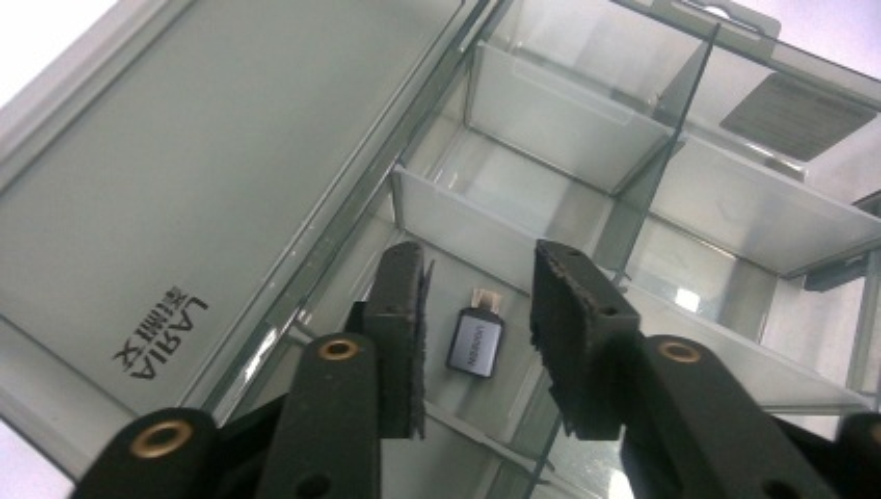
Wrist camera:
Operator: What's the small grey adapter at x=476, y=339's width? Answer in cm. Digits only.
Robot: 1.3
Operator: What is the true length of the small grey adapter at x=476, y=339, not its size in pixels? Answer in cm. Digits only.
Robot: 2.7
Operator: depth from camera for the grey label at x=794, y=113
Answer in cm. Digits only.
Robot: 15.3
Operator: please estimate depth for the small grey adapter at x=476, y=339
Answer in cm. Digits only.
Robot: 13.9
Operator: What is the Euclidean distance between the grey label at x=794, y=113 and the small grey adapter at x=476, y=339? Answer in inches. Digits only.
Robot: 5.2
